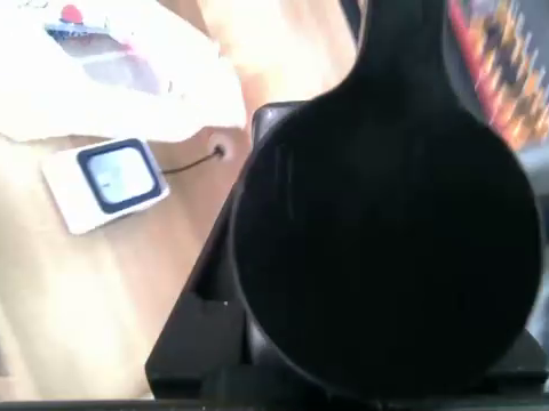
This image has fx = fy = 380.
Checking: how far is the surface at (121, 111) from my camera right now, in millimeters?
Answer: 483 mm
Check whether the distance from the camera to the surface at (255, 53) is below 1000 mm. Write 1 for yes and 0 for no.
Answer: 1
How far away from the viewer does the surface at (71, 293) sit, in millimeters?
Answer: 463 mm
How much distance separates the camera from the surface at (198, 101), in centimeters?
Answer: 54.4 cm
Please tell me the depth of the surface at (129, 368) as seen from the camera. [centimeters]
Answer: 48.9 cm
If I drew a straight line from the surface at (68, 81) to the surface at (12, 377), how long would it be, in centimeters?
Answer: 33.1 cm
